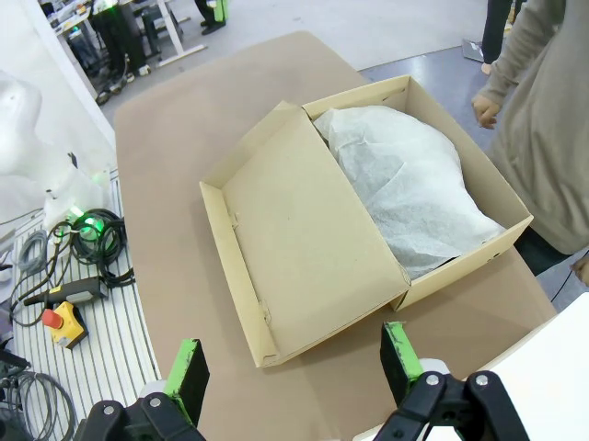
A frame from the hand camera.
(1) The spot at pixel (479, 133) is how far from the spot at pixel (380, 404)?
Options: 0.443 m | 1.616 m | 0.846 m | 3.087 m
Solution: 1.616 m
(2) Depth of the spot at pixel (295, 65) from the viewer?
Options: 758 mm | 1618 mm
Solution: 758 mm
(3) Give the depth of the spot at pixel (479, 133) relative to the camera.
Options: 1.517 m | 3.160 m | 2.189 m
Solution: 1.517 m
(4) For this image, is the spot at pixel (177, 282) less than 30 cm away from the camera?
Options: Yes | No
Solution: No
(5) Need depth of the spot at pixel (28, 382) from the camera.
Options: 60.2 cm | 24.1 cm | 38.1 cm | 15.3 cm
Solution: 60.2 cm
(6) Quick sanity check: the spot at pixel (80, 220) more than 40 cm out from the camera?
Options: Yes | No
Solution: Yes
